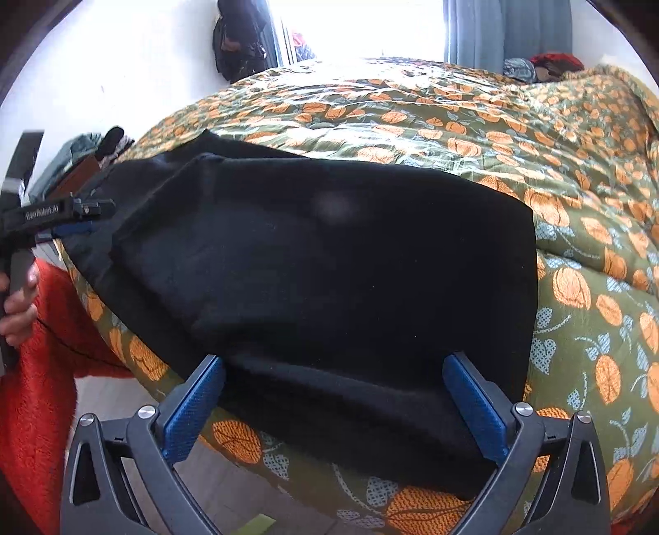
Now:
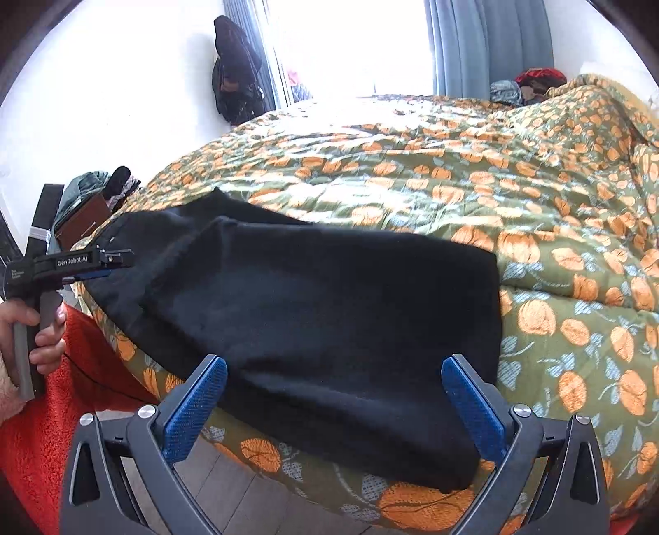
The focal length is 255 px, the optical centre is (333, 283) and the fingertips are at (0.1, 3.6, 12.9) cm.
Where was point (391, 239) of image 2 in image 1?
[411, 173]
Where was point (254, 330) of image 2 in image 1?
[235, 286]
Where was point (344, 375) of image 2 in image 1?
[342, 350]
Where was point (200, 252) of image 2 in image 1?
[178, 192]
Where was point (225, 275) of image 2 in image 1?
[206, 219]
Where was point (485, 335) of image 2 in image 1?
[513, 307]
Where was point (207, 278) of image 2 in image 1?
[184, 223]
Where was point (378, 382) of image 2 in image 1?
[384, 361]
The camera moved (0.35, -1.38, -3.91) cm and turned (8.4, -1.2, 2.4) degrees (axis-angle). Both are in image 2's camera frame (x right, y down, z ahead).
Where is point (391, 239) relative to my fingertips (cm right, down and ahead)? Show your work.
Same point in image 1: (411, 173)
Lens distortion: too large to triangulate
Depth ≈ 18.2 cm
Right of the camera ≈ 4.3 cm
Down from the camera ≈ -3.3 cm
From the fingertips = (right, down, depth) - fingertips = (4.3, -3.3, 18.2) - (0.1, 3.6, 12.9) = (4.2, -6.9, 5.3) cm
If I closed now, would that point be between the fingertips? no
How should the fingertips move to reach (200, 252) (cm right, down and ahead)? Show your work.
Same point in image 1: (178, 192)
Lens distortion: too large to triangulate
Depth ≈ 21.9 cm
Right of the camera ≈ -12.8 cm
Down from the camera ≈ -3.0 cm
From the fingertips = (right, down, depth) - fingertips = (-12.8, -3.0, 21.9) - (0.1, 3.6, 12.9) = (-12.9, -6.6, 9.0) cm
If I closed now, would that point be between the fingertips? no
